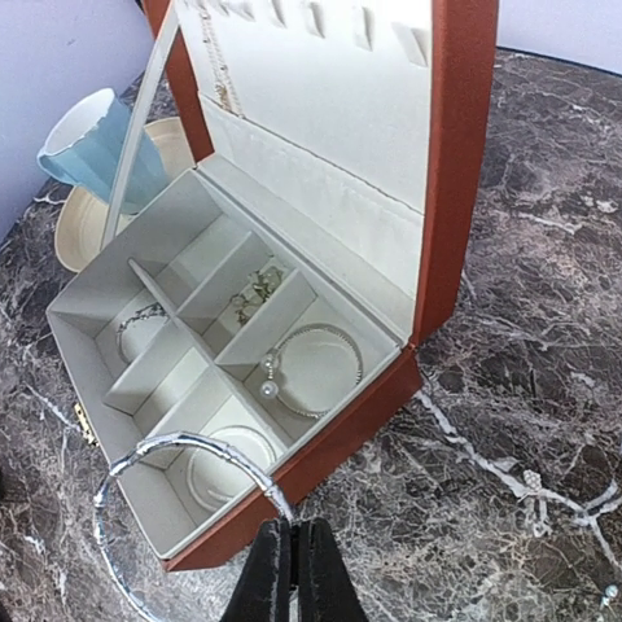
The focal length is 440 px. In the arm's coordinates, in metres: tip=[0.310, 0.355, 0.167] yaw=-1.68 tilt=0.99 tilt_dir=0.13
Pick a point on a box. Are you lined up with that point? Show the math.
Box: at (334, 115)
Where the gripper would land, going straight down: (389, 532)
Error right in the image ≈ 0.014 m, after correcting for the viewing angle (in raw pixels, the point is left of the landing spot)
Error up in the image ≈ 0.160 m
Image right, in the arm's axes = (cos(yaw), sin(yaw)) = (cos(-1.68), sin(-1.68)) = (-0.109, -0.994)
Image up, in the arm's axes = (-sin(yaw), cos(yaw)) = (0.994, -0.109)
Move = error right · image right + error up · image up = 0.014 · (-0.109, -0.994) + 0.160 · (0.994, -0.109) = (0.158, -0.031) m
New position = tip + move = (0.310, 0.355) + (0.158, -0.031) = (0.468, 0.324) m
Distance to move = √(0.158² + (-0.031)²) = 0.161 m
Lined up (within 0.02 m)? 0.161 ≥ 0.02, so no
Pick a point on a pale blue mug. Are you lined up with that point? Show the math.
Pale blue mug: at (80, 149)
Where the gripper would land, going straight down: (389, 532)
Error right in the image ≈ -0.203 m
Error up in the image ≈ 0.273 m
Image right, in the arm's axes = (cos(yaw), sin(yaw)) = (cos(-1.68), sin(-1.68)) = (-0.109, -0.994)
Image up, in the arm's axes = (-sin(yaw), cos(yaw)) = (0.994, -0.109)
Move = error right · image right + error up · image up = -0.203 · (-0.109, -0.994) + 0.273 · (0.994, -0.109) = (0.293, 0.172) m
New position = tip + move = (0.310, 0.355) + (0.293, 0.172) = (0.603, 0.527) m
Distance to move = √(0.293² + 0.172²) = 0.340 m
Lined up (within 0.02 m)? 0.340 ≥ 0.02, so no
